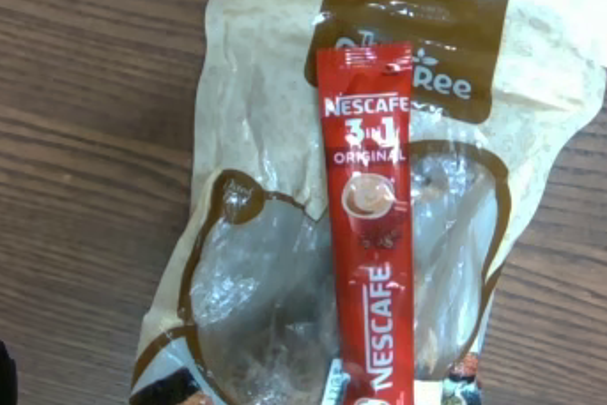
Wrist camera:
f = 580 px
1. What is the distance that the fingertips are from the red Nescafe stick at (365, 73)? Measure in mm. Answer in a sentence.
The gap from the gripper tips to the red Nescafe stick at (365, 73) is around 126 millimeters.
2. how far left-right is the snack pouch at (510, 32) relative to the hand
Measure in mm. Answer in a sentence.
The left/right gap between the gripper fingers and the snack pouch at (510, 32) measures 76 millimeters right.
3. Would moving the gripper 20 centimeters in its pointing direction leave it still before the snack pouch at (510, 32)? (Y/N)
N
